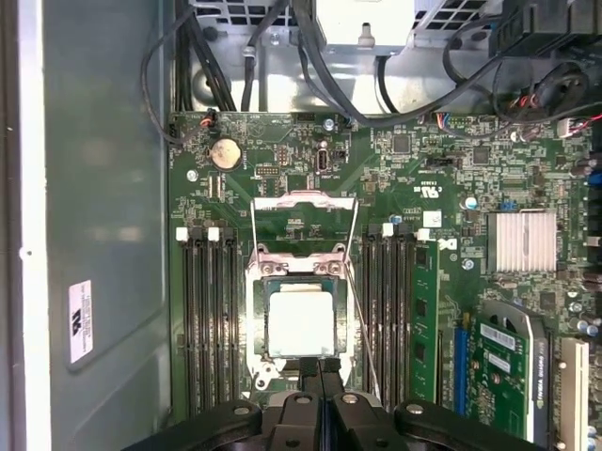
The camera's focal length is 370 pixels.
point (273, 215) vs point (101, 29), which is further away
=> Point (273, 215)
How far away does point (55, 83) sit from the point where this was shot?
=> Around 0.128 m
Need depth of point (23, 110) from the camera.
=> Around 0.108 m
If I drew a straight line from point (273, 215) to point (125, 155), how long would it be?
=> Around 0.103 m
